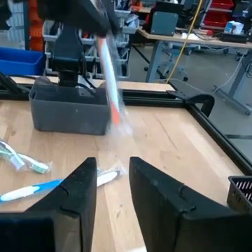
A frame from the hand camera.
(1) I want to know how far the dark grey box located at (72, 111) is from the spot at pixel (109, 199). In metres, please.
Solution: 0.202 metres
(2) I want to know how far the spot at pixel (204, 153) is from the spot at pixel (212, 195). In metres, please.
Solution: 0.127 metres
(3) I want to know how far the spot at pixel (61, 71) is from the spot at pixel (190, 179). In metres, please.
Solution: 0.402 metres
